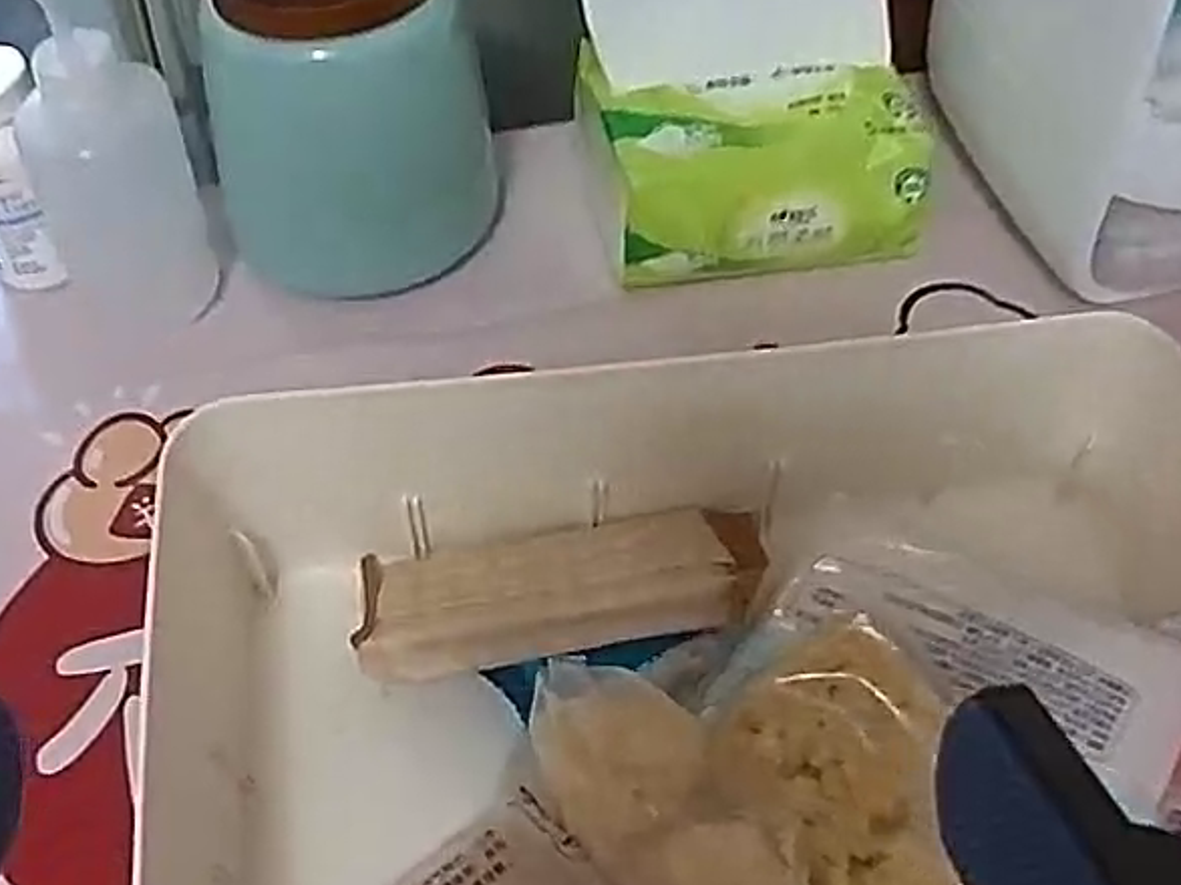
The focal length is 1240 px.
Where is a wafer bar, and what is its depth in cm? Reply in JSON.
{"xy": [556, 592], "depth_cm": 37.0}
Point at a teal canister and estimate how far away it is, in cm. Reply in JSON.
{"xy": [349, 99], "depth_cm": 42.8}
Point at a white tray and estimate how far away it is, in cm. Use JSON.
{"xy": [1105, 477], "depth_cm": 38.3}
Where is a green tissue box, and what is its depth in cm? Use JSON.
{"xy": [757, 169], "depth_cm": 45.4}
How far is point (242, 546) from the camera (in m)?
0.391
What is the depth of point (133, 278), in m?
0.479
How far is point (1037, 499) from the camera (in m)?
0.407
